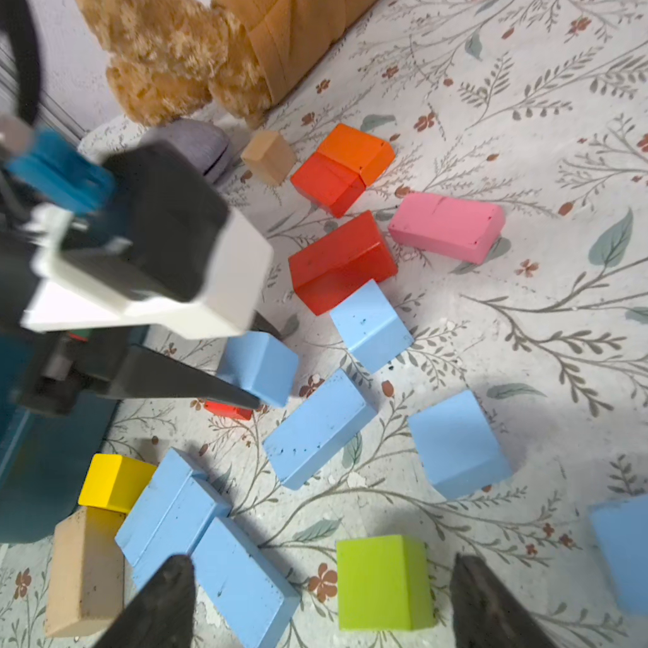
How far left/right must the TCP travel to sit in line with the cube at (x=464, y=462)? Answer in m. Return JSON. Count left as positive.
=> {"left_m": -0.05}
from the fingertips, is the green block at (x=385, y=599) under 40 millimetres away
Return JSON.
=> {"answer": false}
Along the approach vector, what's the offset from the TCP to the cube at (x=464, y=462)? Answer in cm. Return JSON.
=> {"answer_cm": 7}
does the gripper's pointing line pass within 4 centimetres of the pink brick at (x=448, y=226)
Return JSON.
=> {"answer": false}
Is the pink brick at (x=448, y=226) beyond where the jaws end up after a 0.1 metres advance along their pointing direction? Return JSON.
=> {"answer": true}
